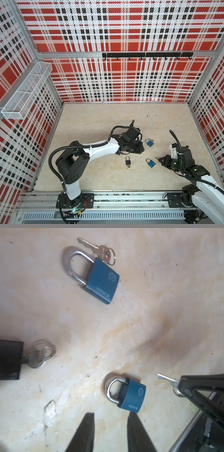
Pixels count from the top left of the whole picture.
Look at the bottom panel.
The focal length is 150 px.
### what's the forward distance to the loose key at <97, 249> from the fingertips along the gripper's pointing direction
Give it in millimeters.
139

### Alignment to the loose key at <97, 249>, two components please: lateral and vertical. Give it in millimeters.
left: 13, then up: 96

